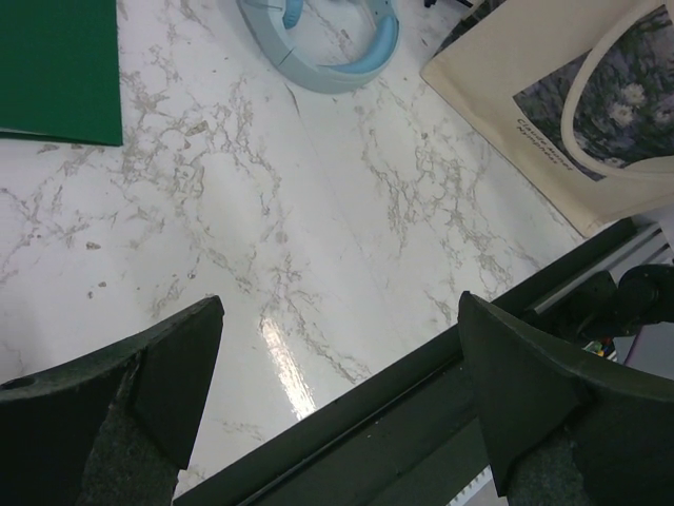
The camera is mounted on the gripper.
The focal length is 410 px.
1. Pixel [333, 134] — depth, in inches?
~18.6 inches.
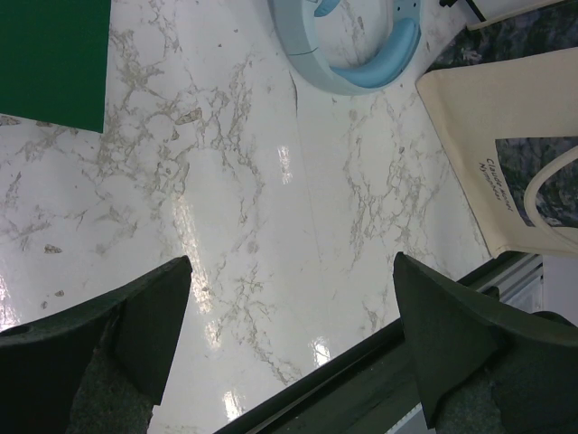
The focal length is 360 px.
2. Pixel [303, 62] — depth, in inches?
~13.3 inches.
